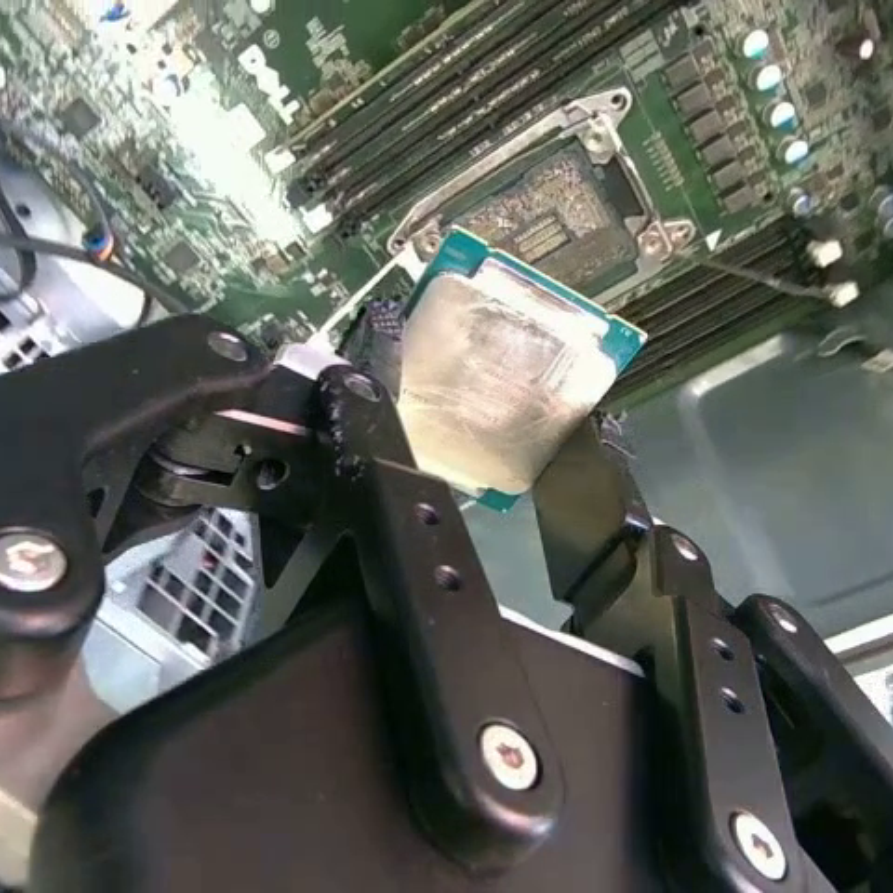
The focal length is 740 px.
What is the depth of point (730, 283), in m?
0.292
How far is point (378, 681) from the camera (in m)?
0.071
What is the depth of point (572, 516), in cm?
14.0
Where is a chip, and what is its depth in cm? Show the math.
Location: (512, 363)
Edges: (402, 325), (575, 423)
Apparent span = √((575 − 402)² + (423 − 325)²) = 199 px
Actual span ≈ 4.1 cm
Distance = focal length × actual span ÷ apparent span = 740 × 4.1 ÷ 199 = 15.2 cm
